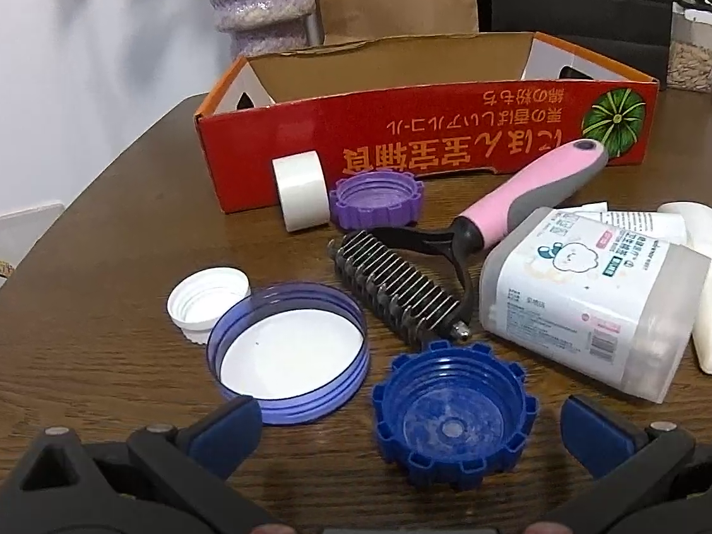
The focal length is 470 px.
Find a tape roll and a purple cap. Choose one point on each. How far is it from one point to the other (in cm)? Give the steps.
Tape roll: at (299, 190), depth ≈ 24.9 cm
Purple cap: at (375, 194), depth ≈ 26.6 cm
Offset across the image ≈ 4.0 cm
Depth offset = 26.6 − 24.9 = 1.7 cm
Total distance = √(offset across the image² + depth offset²) = √(4.0² + 1.7²) = 4.3 cm
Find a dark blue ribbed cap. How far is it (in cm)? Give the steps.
Position in the image: (454, 416)
Edge pixels: (374, 413), (535, 418)
Size in the image = √((535 − 374)² + (418 − 413)²) = 161 px
Physical size ≈ 5.2 cm
Depth = focal length × physical size ÷ size in the image = 470 × 5.2 ÷ 161 = 15.2 cm
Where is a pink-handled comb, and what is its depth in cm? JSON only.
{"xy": [446, 254], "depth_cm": 21.6}
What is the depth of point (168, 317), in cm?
22.0
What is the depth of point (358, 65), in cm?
46.3
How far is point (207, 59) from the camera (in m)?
0.610
